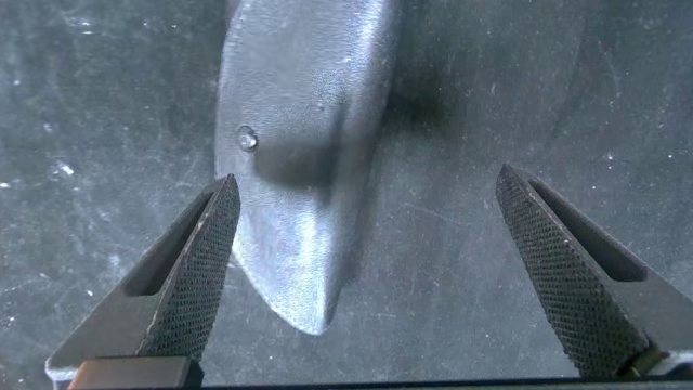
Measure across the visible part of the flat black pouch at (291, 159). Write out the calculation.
Actual size ~ 6.3 cm
Edges: (214, 150), (366, 169)
Size in the image = sqrt((366 - 214)**2 + (169 - 150)**2) = 153 px
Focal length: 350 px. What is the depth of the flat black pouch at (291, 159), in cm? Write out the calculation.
Depth = focal length * actual size / size in the image = 350 * 6.3 / 153 = 14.4 cm
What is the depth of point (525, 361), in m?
0.21
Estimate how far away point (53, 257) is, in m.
0.20
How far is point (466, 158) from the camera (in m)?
0.16
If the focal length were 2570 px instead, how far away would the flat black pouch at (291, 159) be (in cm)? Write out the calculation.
Depth = focal length * actual size / size in the image = 2570 * 6.3 / 153 = 105.8 cm
